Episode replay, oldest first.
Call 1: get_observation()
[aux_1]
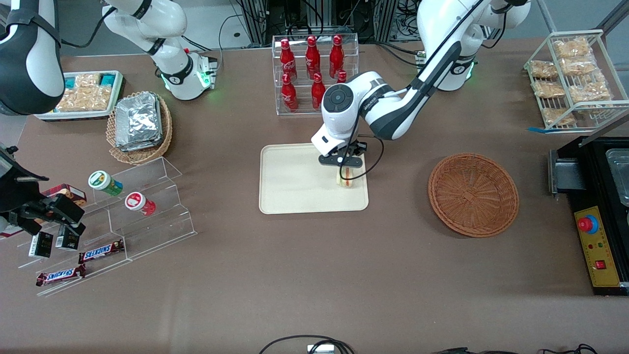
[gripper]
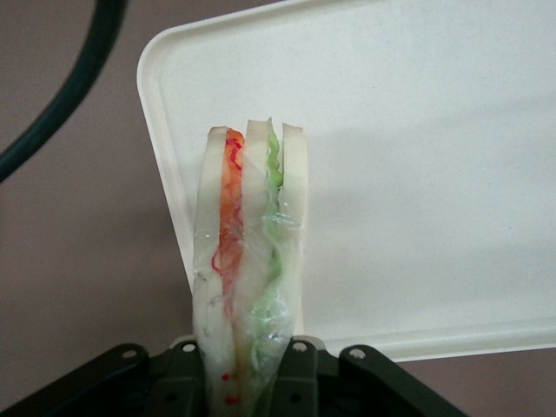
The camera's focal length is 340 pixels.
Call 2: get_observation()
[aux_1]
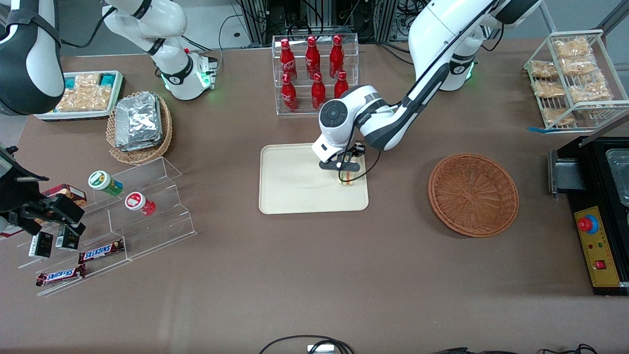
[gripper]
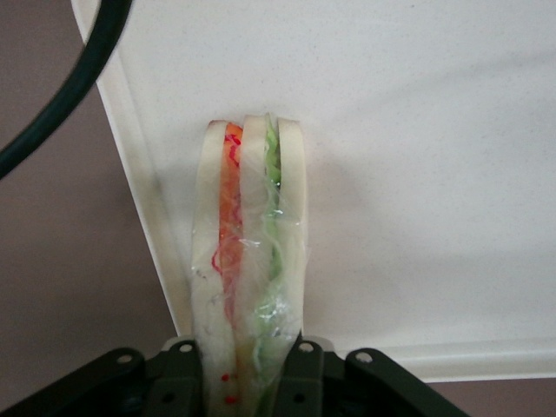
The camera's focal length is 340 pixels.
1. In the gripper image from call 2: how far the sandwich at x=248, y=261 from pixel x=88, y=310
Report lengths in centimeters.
Approximately 18.5 cm.
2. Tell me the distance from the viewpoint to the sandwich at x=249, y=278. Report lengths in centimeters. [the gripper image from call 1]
I'd estimate 11.1 cm.
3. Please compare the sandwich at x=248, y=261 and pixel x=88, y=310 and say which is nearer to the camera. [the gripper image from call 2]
Going with the sandwich at x=248, y=261.
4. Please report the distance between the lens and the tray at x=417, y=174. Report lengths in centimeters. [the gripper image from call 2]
The depth is 17.7 cm.
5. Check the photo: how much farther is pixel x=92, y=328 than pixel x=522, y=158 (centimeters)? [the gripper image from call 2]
Depth difference is 7.3 cm.
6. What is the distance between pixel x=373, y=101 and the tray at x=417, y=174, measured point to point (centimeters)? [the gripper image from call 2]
I get 4.5 cm.
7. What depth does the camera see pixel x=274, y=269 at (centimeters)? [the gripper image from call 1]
Looks like 11.3 cm.
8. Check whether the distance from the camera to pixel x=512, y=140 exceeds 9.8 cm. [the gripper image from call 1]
Yes
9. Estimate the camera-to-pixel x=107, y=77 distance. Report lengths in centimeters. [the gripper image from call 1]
It's 24.1 cm away.
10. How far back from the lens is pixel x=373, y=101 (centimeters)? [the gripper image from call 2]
It's about 16.8 cm away.
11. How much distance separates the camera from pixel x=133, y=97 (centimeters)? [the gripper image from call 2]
I'd say 17.9 cm.
